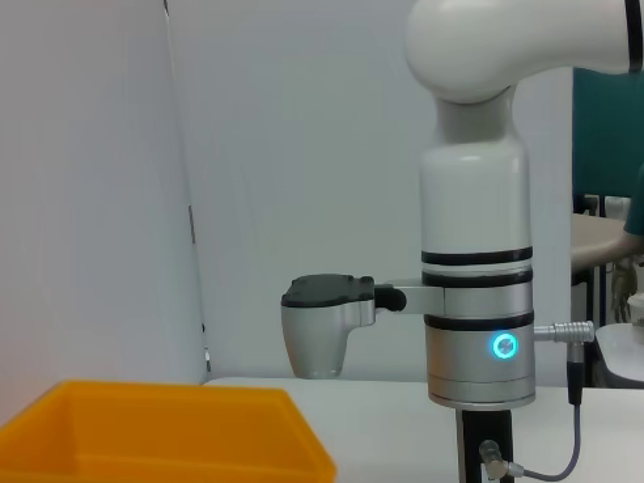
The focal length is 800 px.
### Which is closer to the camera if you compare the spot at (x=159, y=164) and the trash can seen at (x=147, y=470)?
I'd say the trash can seen at (x=147, y=470).

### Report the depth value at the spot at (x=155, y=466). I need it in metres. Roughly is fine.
Around 0.60 m.

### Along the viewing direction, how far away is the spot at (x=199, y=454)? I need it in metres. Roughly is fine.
About 0.59 m from the camera.

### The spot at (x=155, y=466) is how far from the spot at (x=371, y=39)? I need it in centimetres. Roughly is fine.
I get 45 cm.

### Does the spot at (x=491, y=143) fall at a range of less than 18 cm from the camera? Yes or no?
No

